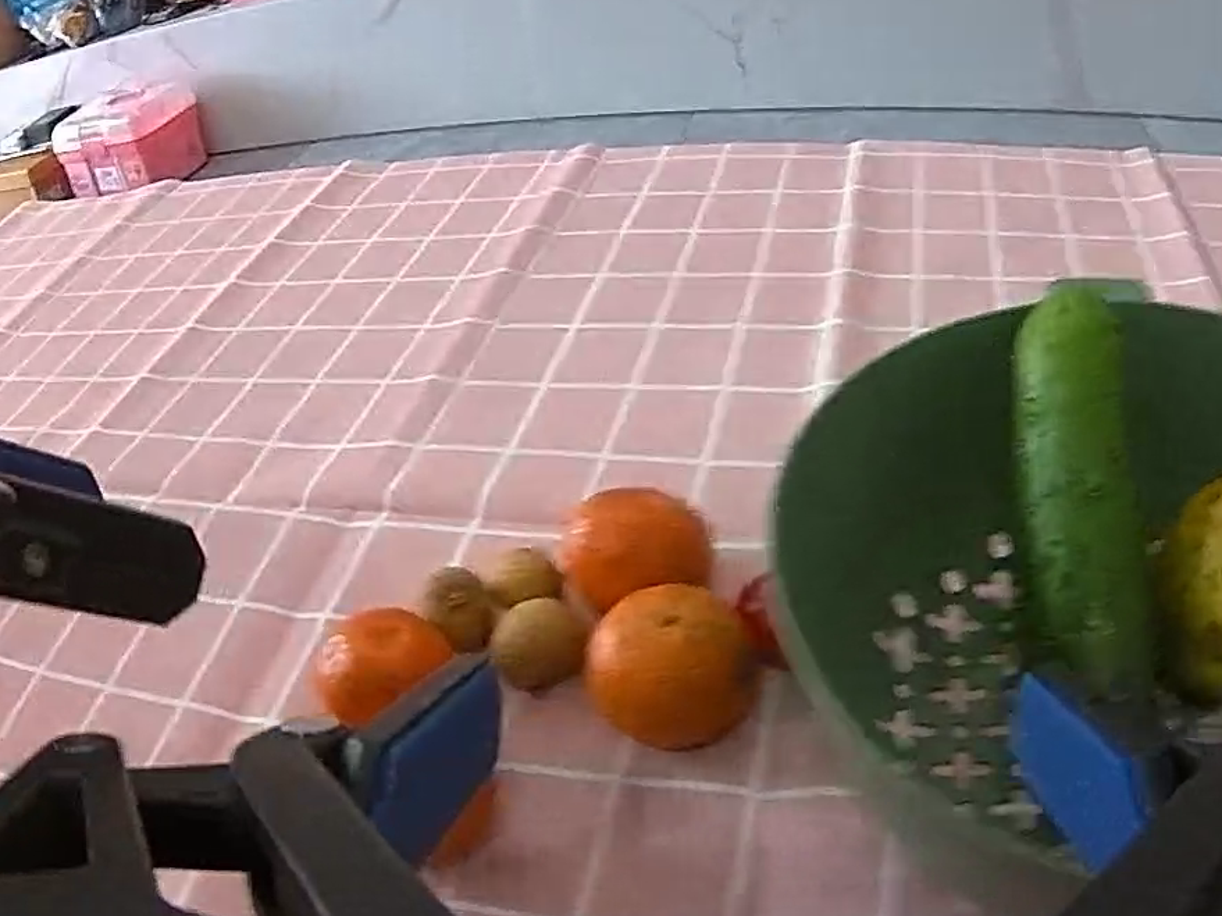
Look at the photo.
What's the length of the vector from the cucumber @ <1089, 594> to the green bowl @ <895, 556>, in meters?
0.070

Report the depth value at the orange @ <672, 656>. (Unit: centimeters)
26.6

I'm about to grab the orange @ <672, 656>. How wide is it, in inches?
1.8

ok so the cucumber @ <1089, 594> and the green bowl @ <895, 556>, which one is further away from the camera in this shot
green bowl

